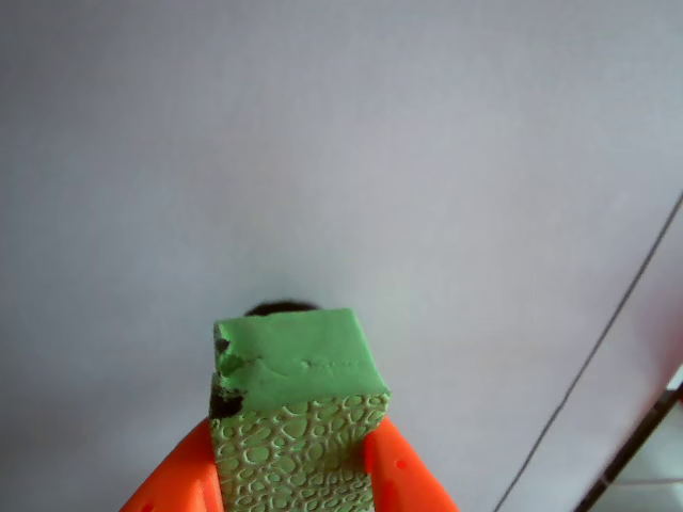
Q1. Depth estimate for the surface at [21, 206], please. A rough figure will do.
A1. ~0.09 m.

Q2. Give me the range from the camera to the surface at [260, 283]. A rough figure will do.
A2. ~0.11 m.

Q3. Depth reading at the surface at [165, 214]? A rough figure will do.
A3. ~0.10 m.

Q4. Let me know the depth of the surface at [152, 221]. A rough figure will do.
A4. ~0.10 m.

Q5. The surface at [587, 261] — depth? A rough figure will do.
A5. ~0.11 m.

